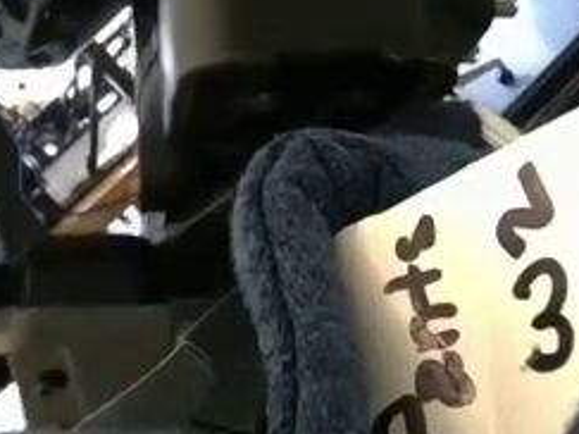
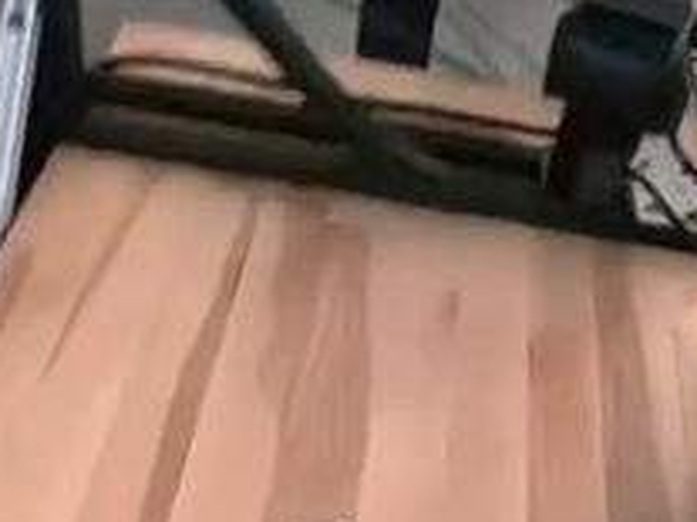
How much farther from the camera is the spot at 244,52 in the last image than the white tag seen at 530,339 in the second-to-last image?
81.4 cm
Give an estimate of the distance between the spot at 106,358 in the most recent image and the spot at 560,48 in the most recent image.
33.7 cm
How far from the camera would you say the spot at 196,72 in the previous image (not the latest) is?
13.2 cm
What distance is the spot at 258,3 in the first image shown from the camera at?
13.1 cm
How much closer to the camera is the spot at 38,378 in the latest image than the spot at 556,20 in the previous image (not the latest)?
223.4 cm
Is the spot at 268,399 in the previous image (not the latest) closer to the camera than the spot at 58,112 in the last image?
yep
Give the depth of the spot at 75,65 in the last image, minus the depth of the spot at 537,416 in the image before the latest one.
68.2 cm
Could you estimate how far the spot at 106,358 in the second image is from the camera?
61.6 cm
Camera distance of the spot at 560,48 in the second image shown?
69.8 cm
